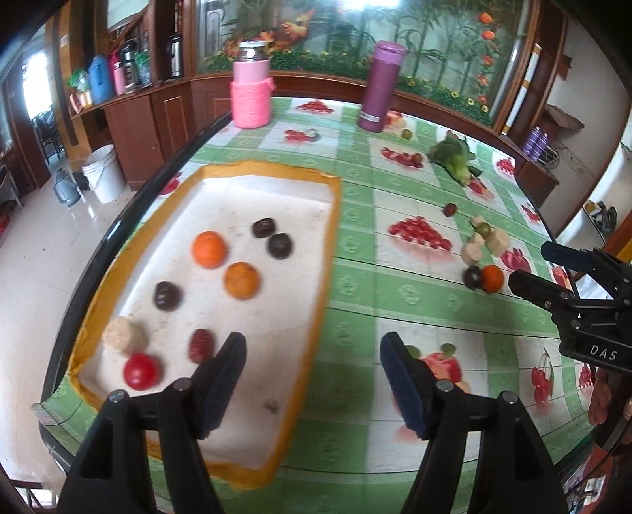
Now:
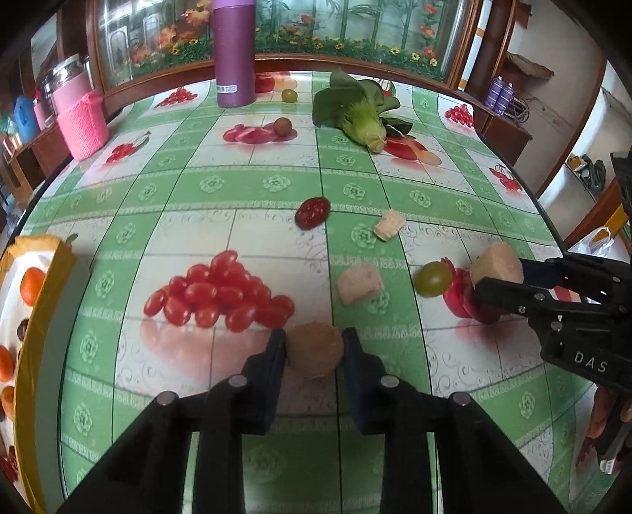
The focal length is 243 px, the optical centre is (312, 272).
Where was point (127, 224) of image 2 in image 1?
[349, 187]
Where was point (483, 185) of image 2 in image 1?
[516, 214]
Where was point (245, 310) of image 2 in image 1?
[435, 241]
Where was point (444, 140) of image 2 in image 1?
[495, 182]
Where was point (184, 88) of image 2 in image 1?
[320, 100]
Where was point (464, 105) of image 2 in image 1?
[509, 158]
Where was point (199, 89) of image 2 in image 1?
[333, 106]
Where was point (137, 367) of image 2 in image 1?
[391, 255]
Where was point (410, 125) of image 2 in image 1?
[480, 172]
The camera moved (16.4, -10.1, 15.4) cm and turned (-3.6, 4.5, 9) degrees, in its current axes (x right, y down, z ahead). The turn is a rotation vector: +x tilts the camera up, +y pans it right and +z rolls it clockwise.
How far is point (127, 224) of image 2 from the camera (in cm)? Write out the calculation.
Match in image 1: (349, 187)
Lens distortion: too large to triangulate
Depth ≈ 15.9 cm
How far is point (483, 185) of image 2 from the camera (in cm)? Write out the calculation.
Match in image 1: (516, 214)
Lens distortion: too large to triangulate
Depth ≈ 24.9 cm
